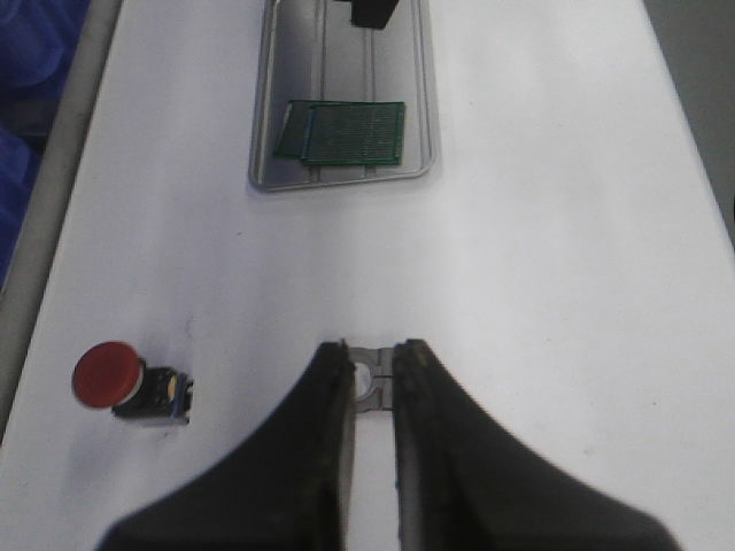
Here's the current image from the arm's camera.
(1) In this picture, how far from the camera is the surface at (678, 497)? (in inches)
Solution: Around 11.8in.
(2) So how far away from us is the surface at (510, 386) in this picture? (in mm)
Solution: Around 335mm.
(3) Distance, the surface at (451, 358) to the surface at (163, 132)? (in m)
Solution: Around 0.294m.
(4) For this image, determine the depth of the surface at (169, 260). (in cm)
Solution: Around 40.4cm.
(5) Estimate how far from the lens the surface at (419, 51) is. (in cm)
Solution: Around 46.6cm.
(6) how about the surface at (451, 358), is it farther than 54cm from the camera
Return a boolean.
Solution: False
